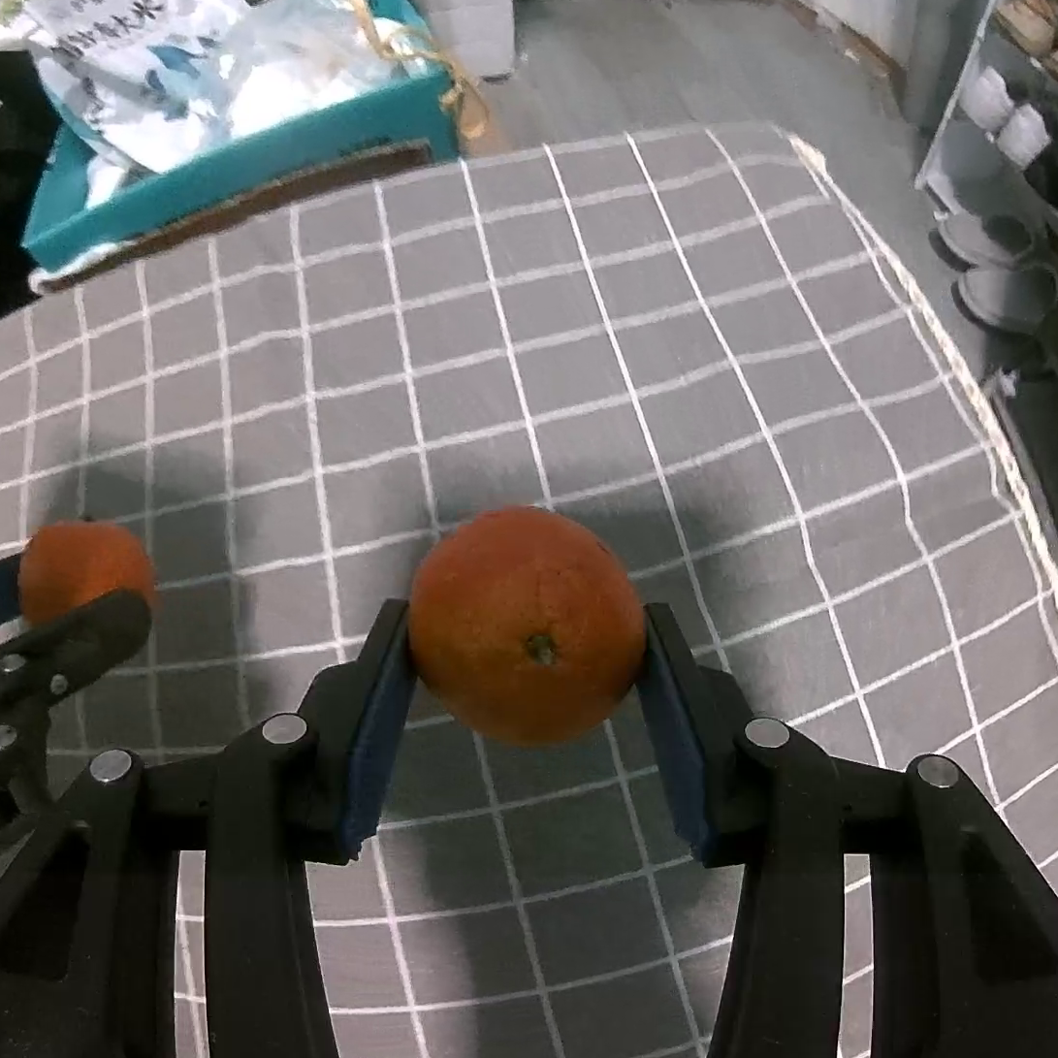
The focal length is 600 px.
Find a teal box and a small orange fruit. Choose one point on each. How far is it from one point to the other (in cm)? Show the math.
Teal box: pixel (406, 111), depth ≈ 35.9 cm
Small orange fruit: pixel (526, 614), depth ≈ 9.2 cm
Difference in the image plane ≈ 28.6 cm
Depth difference = 35.9 - 9.2 = 26.7 cm
Distance = √(difference in the image plane² + depth difference²) = √(28.6² + 26.7²) = 39.1 cm
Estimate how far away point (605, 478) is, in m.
0.209
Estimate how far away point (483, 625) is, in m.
0.093
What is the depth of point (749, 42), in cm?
104.4
